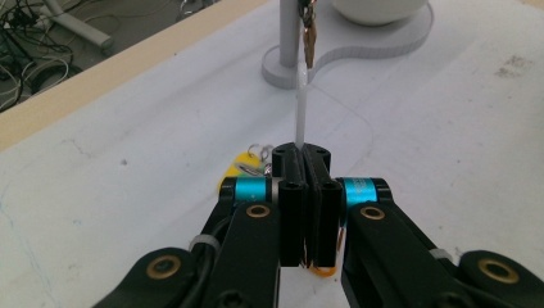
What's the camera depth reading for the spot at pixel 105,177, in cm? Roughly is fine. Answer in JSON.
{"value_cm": 24}
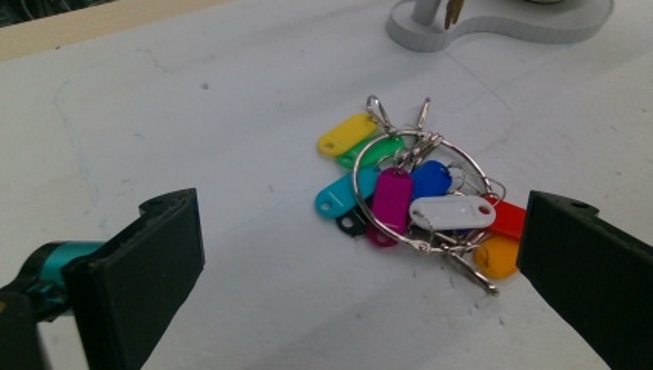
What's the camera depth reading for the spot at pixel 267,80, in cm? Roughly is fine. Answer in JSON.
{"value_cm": 25}
